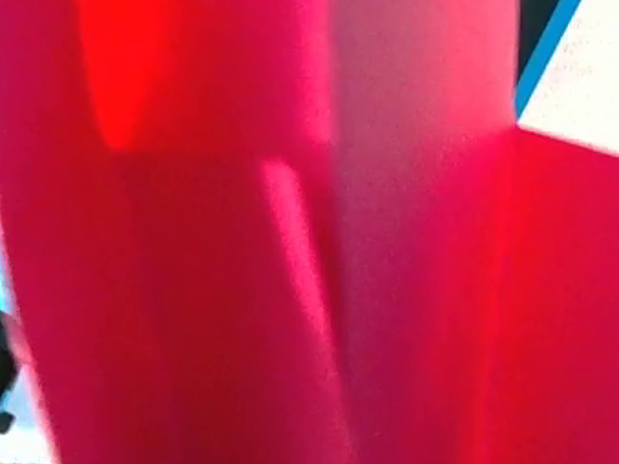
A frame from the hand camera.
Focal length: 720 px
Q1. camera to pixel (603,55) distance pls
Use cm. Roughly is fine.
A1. 61 cm

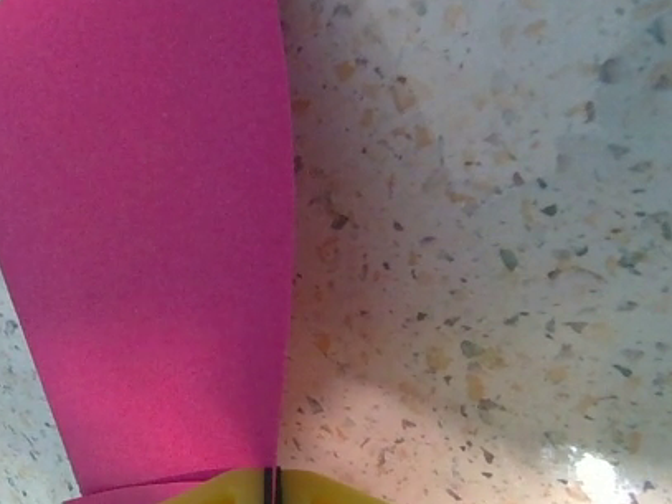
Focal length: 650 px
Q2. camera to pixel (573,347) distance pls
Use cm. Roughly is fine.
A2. 9 cm

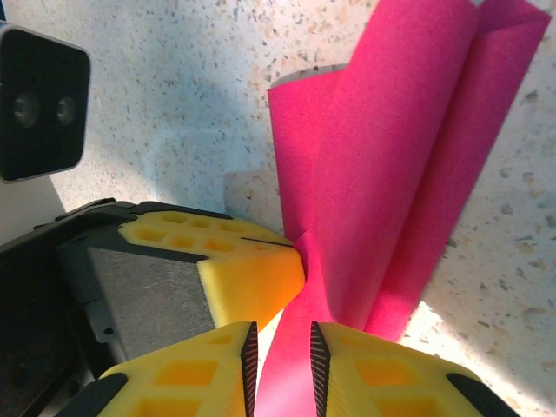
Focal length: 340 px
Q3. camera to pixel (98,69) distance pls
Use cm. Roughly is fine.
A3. 24 cm

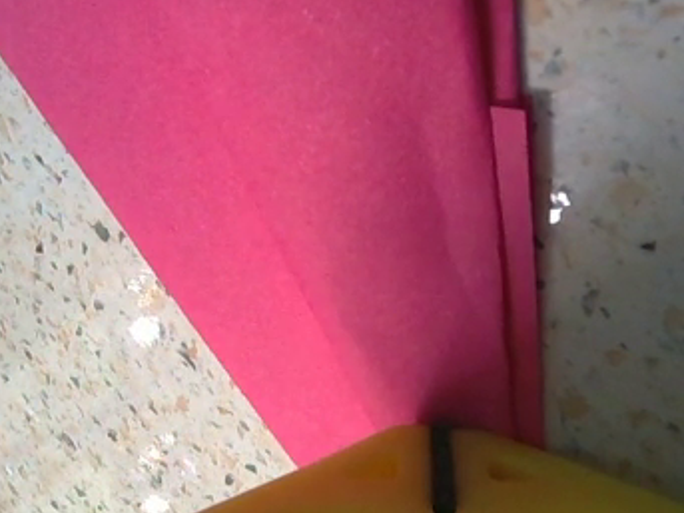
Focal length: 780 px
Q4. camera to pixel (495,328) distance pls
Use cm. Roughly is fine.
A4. 8 cm

